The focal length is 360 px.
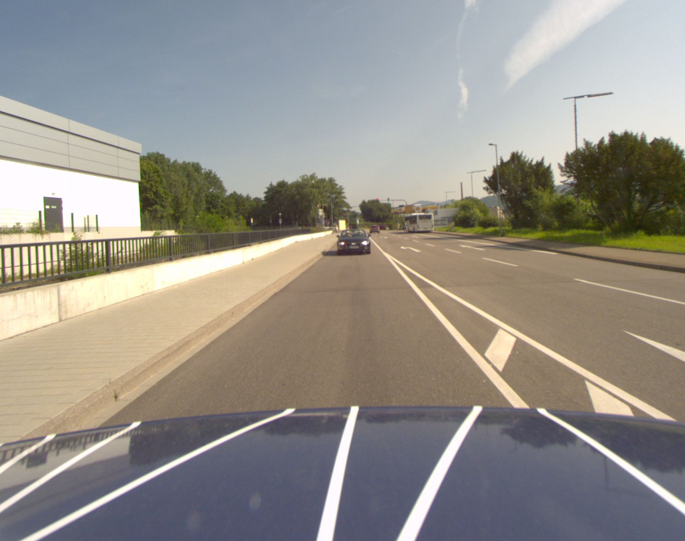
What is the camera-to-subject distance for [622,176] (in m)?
17.6

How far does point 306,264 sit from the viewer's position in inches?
588

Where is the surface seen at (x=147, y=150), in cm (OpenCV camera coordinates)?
(-1551, -967, 2857)

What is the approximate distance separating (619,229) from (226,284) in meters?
20.4

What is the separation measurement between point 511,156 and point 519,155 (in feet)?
2.69

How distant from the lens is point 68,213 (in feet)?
72.6

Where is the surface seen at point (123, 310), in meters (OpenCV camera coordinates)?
(-4.43, 0.77, 7.74)

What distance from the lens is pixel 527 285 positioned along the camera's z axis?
30.4 ft

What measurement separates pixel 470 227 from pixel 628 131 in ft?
110

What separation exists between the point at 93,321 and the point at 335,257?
13030 millimetres

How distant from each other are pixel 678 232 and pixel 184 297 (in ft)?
69.7

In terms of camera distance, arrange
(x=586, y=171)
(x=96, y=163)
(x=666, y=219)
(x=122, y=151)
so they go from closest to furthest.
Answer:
1. (x=666, y=219)
2. (x=586, y=171)
3. (x=96, y=163)
4. (x=122, y=151)

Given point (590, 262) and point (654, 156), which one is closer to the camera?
point (590, 262)

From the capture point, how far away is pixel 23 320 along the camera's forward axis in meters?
5.71

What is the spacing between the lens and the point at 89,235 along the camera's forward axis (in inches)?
871

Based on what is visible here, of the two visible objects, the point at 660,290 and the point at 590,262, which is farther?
the point at 590,262

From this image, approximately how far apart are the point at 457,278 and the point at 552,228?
78.5 ft

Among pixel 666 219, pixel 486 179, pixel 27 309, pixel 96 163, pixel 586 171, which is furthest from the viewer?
pixel 486 179

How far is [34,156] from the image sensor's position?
1953cm

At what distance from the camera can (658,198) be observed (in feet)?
60.6

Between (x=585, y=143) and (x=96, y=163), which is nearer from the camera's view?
(x=585, y=143)

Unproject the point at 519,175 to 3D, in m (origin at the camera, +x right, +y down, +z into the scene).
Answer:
(15.63, -8.43, 30.60)

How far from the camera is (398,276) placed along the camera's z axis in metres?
11.7
